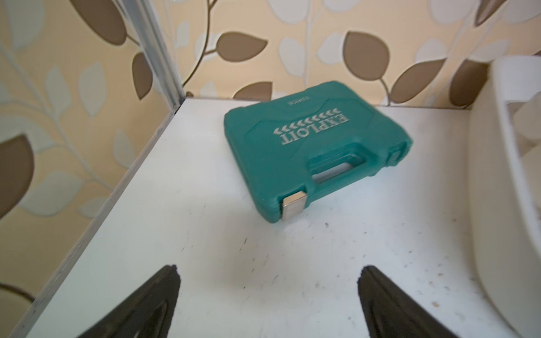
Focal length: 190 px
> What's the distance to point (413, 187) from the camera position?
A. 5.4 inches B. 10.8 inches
B.
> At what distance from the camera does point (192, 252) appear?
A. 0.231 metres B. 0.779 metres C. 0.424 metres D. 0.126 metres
A.
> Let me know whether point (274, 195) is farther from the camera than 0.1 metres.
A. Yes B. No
A.
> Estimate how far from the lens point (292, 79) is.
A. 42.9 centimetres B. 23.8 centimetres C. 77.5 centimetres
A.
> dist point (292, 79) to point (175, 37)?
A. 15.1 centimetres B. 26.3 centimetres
B.
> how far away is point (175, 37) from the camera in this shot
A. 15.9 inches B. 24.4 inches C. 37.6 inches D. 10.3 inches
A.
